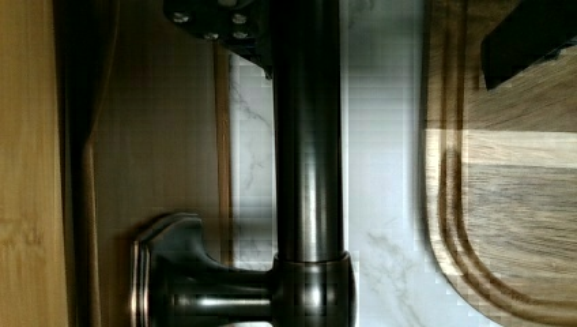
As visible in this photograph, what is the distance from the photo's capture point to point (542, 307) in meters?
0.182

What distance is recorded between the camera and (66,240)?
9.1 cm

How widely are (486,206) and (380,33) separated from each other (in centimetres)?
9.3

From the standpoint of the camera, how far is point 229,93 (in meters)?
0.209

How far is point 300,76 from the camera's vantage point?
0.125 metres

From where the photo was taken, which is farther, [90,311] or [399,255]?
[399,255]

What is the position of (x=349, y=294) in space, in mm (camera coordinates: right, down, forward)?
(17, 43, 133)

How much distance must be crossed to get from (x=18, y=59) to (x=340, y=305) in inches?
4.18

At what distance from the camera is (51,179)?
9.0 centimetres

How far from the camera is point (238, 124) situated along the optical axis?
21.2 cm

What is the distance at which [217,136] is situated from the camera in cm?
19.2

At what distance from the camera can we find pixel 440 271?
0.663 feet

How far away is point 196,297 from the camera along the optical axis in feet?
0.420

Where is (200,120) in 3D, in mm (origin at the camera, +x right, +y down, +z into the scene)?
(-39, -16, 174)

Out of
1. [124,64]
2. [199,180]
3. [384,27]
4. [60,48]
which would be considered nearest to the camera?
[60,48]

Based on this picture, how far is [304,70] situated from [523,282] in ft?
0.452

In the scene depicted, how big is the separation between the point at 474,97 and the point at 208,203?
12.4cm

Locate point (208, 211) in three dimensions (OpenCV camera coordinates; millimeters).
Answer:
(-37, 23, 181)

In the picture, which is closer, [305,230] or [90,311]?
[90,311]

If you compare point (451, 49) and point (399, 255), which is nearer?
point (451, 49)

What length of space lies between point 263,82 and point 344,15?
0.051 meters

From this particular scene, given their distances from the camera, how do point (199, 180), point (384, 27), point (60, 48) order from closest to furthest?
point (60, 48), point (199, 180), point (384, 27)

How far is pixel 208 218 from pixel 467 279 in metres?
0.116
